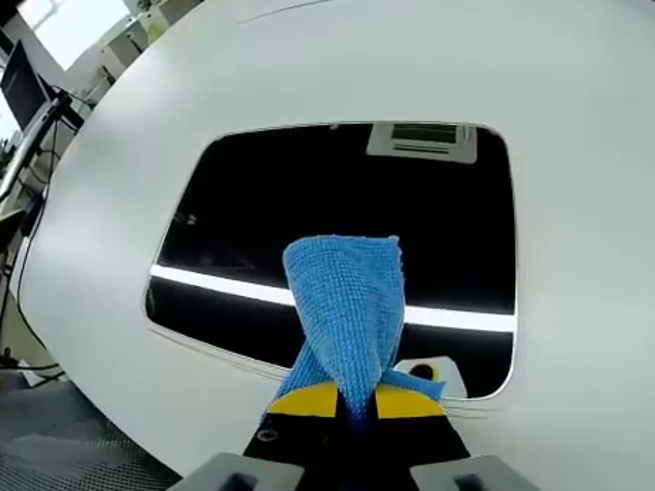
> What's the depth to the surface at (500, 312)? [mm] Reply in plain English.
Along the camera's viewing axis, the surface at (500, 312) is 117 mm out.
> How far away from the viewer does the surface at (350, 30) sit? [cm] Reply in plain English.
From the viewpoint of this photo, the surface at (350, 30) is 26.0 cm away.
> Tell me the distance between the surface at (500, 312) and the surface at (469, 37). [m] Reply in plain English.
The segment joining the surface at (500, 312) and the surface at (469, 37) has a length of 0.253 m.
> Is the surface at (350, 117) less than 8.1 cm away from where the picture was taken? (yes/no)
no
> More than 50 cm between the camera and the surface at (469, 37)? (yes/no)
no
